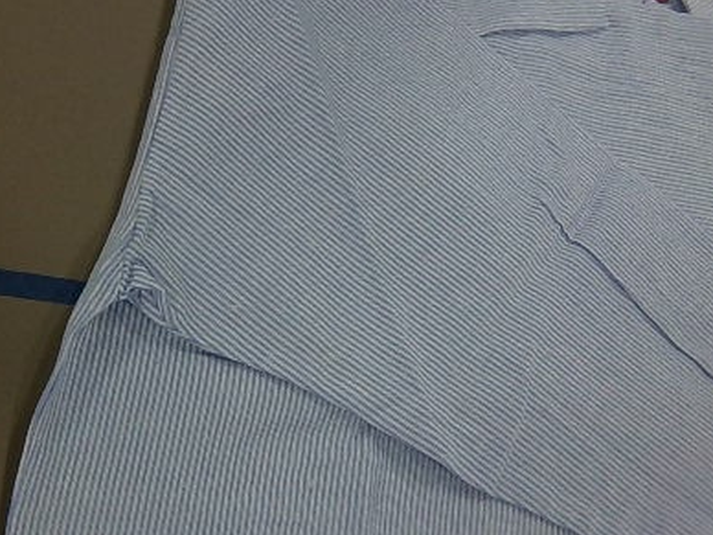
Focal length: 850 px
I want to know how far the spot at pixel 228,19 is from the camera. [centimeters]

37.4 centimetres

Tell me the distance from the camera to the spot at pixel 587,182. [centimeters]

41.7 centimetres

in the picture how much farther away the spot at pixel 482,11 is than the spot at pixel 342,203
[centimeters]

6.3 centimetres

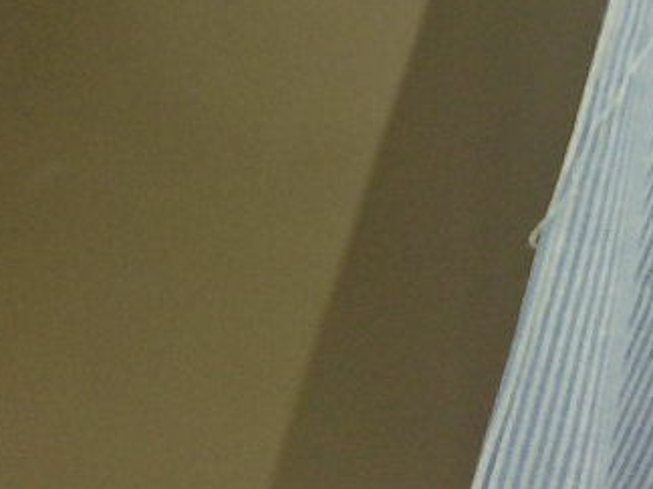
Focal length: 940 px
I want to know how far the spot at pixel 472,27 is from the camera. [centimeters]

20.2 centimetres

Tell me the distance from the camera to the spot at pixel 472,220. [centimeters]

20.6 centimetres

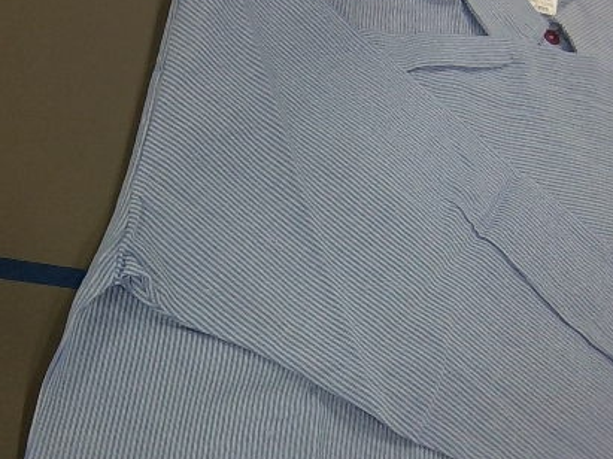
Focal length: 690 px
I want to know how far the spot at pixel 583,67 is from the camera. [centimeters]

47.8 centimetres

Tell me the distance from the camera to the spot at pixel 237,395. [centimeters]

32.2 centimetres

